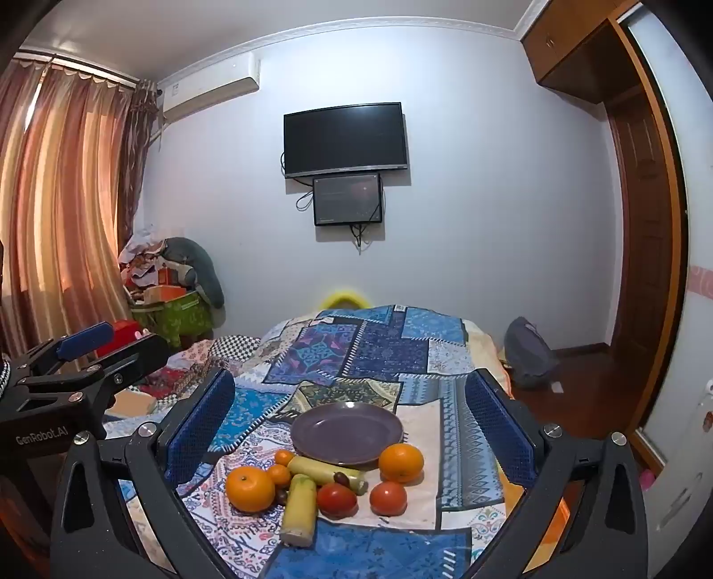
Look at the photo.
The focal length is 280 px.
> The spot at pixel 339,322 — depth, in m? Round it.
0.87
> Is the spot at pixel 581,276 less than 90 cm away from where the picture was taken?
no
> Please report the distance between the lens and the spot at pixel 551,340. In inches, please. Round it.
62
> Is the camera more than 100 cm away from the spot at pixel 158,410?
no
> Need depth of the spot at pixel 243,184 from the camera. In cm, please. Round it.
163
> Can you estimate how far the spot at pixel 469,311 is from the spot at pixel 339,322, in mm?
1085
